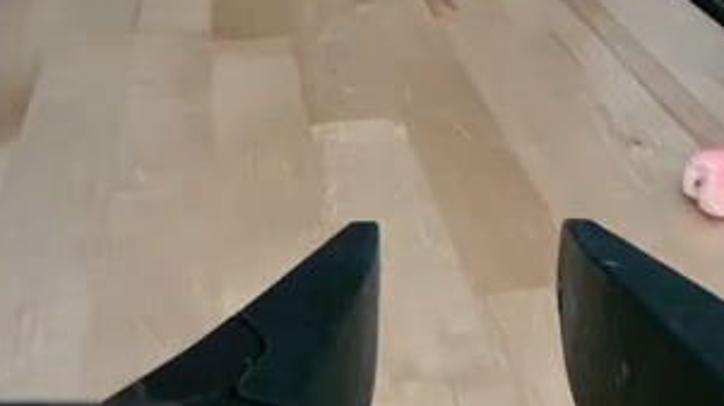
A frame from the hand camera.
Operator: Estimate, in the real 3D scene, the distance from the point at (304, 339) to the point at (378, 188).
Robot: Close to 283 mm.
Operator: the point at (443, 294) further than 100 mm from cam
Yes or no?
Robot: yes
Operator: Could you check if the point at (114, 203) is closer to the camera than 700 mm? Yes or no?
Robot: yes
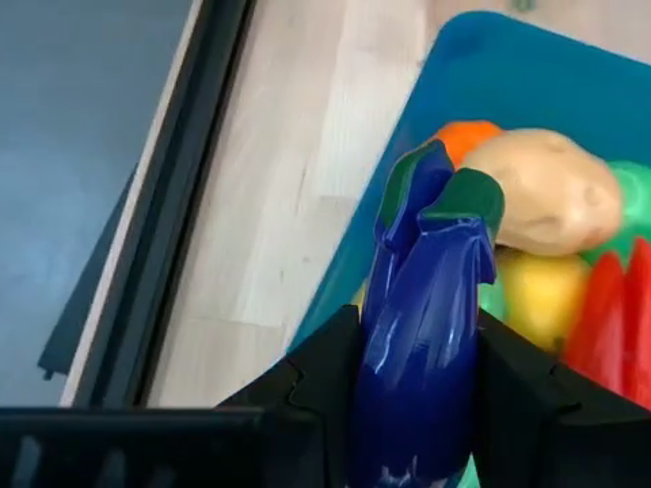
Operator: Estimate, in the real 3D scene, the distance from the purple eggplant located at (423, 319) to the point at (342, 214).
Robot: Close to 131 mm.
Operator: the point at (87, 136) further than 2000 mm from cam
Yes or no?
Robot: no
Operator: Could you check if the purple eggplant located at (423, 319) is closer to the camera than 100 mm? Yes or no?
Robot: yes
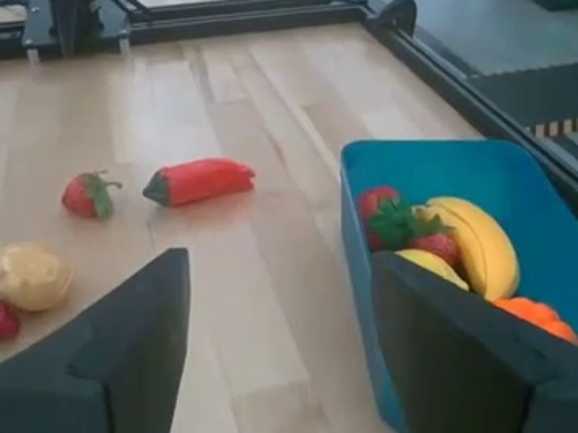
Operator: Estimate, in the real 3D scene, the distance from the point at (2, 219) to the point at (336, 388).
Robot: Close to 279 mm.
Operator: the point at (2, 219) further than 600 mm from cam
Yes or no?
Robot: no
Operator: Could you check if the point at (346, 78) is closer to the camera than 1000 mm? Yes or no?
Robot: yes
